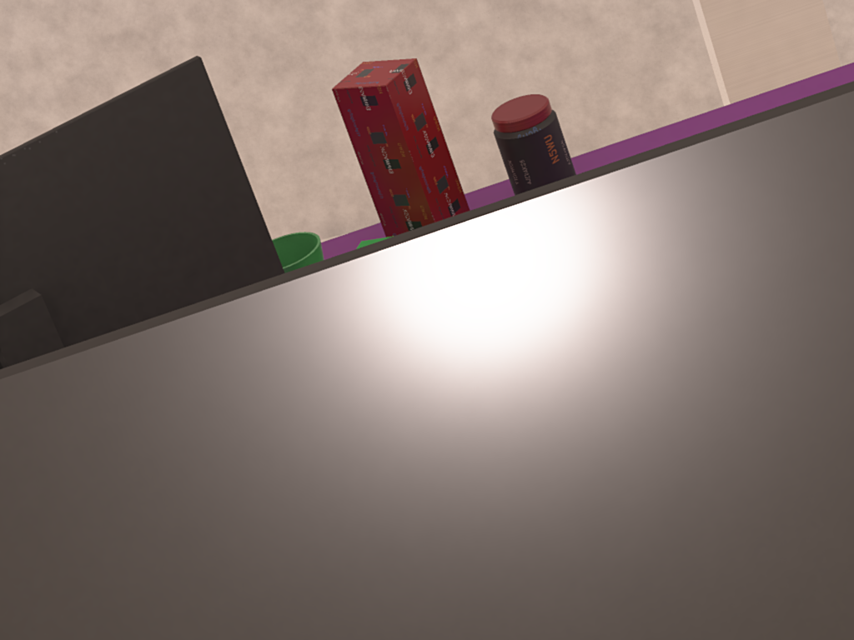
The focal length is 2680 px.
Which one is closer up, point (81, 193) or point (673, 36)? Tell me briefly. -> I'd say point (81, 193).
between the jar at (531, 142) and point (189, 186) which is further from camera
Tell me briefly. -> The jar at (531, 142) is further away.
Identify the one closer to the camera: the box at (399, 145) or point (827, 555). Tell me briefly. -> Point (827, 555) is closest.
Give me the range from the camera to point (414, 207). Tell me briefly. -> Roughly 2.96 metres from the viewpoint.
